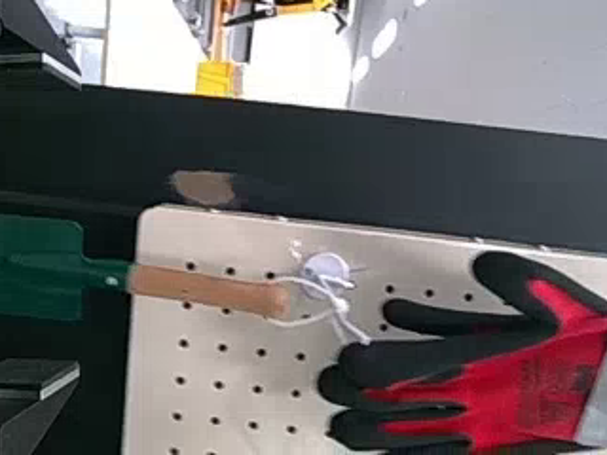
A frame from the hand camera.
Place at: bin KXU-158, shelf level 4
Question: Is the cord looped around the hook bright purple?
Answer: No, the cord is white.

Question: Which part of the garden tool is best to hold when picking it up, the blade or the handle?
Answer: Handle

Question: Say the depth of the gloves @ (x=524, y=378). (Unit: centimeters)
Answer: 21.9

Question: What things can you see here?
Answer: There is a trowel hanging by a white cord from a hook, a pair of gloves, and a pale board with rows of holes.

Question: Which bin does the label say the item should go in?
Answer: Bin KXU-158

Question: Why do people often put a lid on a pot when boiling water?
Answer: A lid traps heat so the water boils faster.

